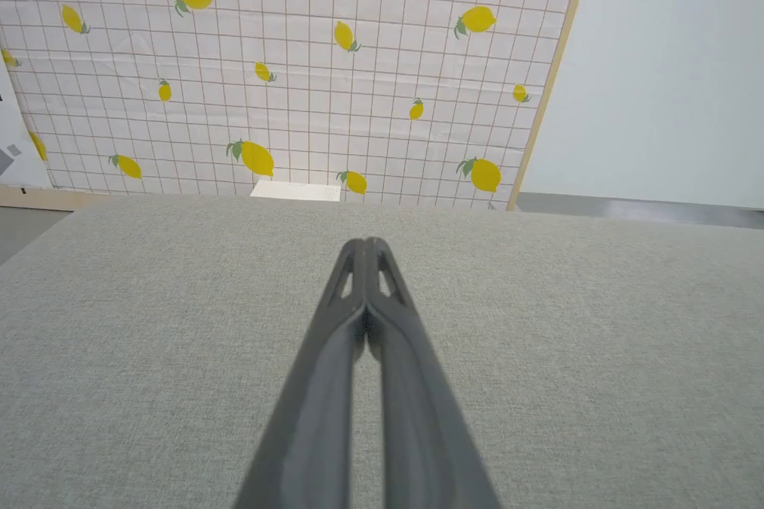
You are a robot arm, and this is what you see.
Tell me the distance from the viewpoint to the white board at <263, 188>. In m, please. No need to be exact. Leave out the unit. 0.96
